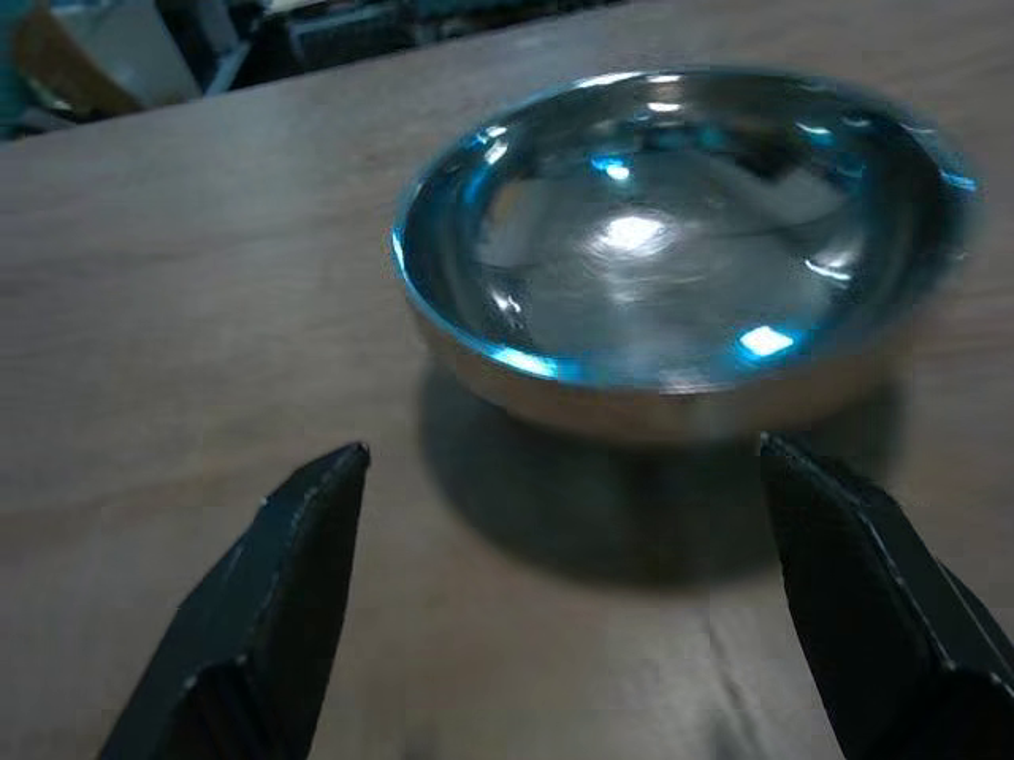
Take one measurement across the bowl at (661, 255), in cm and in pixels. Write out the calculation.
Physical size ≈ 14.7 cm
Edge pixels: (393, 255), (962, 255)
Size in pixels = 962 - 393 = 569 px
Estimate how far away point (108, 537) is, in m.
0.209
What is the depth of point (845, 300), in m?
0.195
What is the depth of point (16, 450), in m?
0.245
